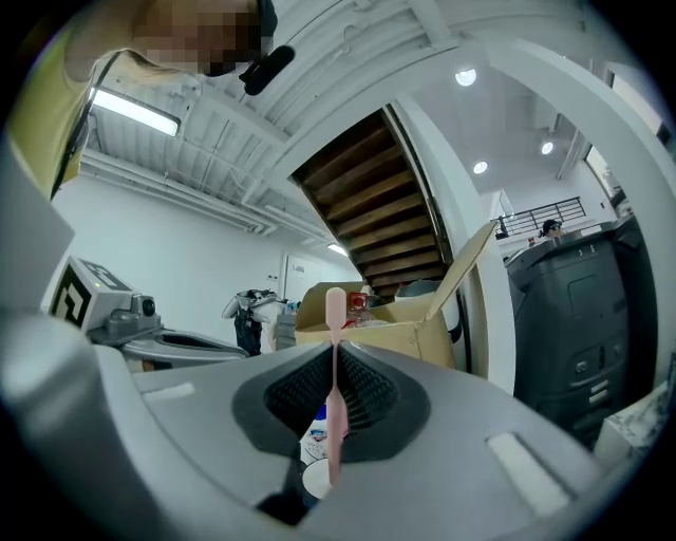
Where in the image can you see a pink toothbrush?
(334, 423)

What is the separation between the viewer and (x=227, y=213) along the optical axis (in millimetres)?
2053

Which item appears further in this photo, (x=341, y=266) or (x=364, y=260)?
(x=341, y=266)

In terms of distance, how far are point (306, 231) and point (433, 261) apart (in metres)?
2.11

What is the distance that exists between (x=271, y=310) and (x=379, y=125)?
2.08m

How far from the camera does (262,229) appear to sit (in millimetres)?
2611

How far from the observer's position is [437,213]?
194.3 cm

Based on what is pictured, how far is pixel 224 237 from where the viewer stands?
228.2 centimetres

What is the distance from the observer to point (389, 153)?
1331 millimetres

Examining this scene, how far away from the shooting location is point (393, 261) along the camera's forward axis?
224.8cm

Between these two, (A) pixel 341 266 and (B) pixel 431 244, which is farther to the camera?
(A) pixel 341 266

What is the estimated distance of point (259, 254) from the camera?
8.856 ft

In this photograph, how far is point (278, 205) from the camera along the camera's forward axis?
7.833ft

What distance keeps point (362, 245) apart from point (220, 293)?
2265 mm

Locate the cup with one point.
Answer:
(315,478)

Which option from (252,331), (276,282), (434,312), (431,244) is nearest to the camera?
(434,312)

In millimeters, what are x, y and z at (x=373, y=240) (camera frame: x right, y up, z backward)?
(457, 348, -2052)

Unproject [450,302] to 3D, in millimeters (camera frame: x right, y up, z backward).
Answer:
(901, -289, -1120)

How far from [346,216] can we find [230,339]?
8.281ft
